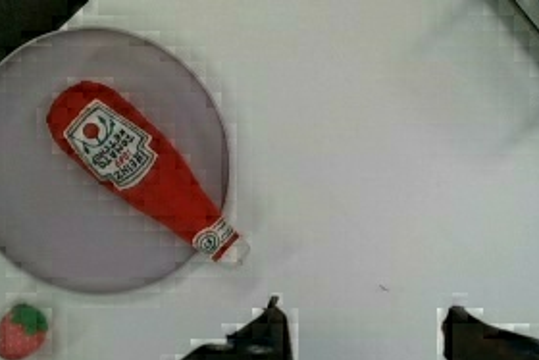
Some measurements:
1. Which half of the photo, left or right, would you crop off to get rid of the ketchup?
left
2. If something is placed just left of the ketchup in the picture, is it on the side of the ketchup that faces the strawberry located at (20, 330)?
yes
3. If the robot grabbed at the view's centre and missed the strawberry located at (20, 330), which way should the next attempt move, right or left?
left
